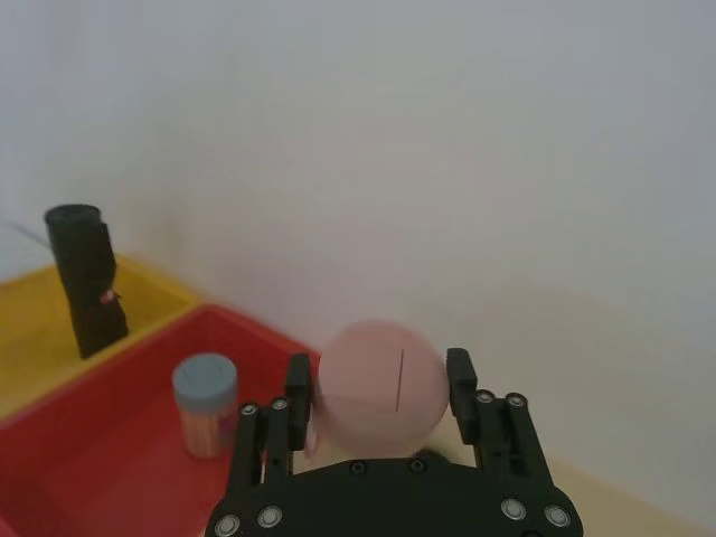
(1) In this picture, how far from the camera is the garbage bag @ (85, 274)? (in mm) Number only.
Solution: 408
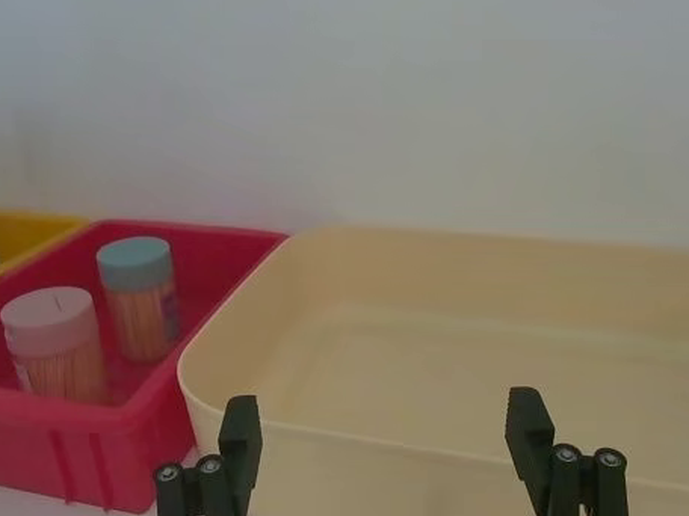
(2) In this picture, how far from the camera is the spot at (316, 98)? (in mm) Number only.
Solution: 463
